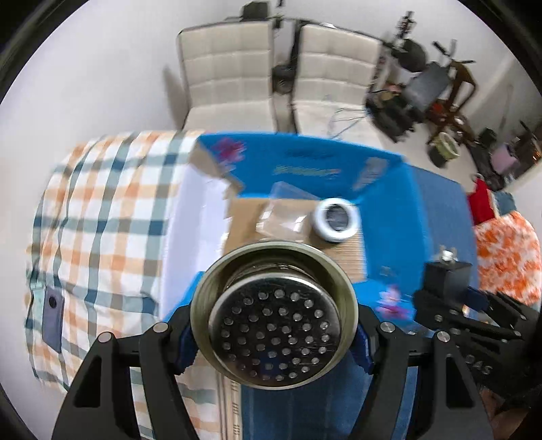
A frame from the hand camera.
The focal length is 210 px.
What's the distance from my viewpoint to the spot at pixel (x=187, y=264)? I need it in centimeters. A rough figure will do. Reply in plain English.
Relative to the camera, the spot at pixel (x=187, y=264) sits at a depth of 25 centimeters.
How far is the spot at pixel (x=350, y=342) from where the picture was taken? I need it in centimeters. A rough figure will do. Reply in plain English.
From the viewpoint of this photo, the spot at pixel (x=350, y=342) is 7 centimeters away.
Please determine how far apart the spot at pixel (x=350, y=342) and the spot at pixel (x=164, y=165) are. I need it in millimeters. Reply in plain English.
A straight line from the spot at pixel (x=350, y=342) to the spot at pixel (x=164, y=165) would be 419 millimeters long.
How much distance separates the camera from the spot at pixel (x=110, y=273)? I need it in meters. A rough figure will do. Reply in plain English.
The distance between the lens and the spot at pixel (x=110, y=273) is 0.29 meters.
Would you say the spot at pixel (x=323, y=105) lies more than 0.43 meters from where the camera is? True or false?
True
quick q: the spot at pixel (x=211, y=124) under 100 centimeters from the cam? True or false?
True
